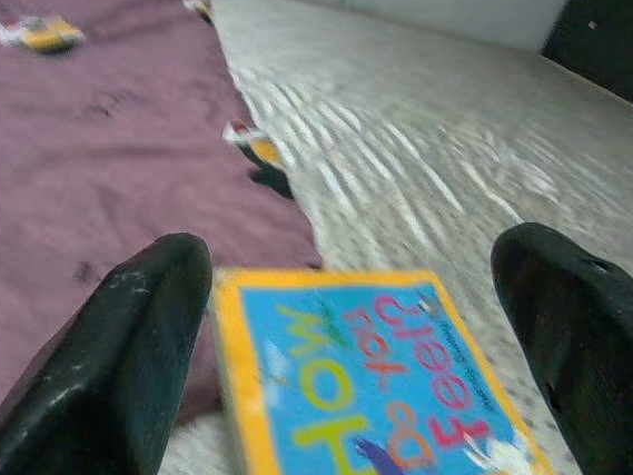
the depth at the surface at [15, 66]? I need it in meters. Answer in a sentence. Looking through the camera, the surface at [15, 66] is about 0.481 m away.
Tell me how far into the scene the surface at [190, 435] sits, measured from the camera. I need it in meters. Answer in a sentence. From where the picture was taken, the surface at [190, 435] is about 0.238 m away.
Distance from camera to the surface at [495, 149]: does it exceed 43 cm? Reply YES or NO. YES
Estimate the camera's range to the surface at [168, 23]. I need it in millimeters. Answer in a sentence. Seen from the camera, the surface at [168, 23] lies at a depth of 701 mm.
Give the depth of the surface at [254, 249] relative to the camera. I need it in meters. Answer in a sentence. From where the picture was taken, the surface at [254, 249] is about 0.326 m away.
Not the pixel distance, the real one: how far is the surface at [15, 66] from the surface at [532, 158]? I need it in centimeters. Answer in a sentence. The 3D distance between the surface at [15, 66] and the surface at [532, 158] comes to 71.0 cm.
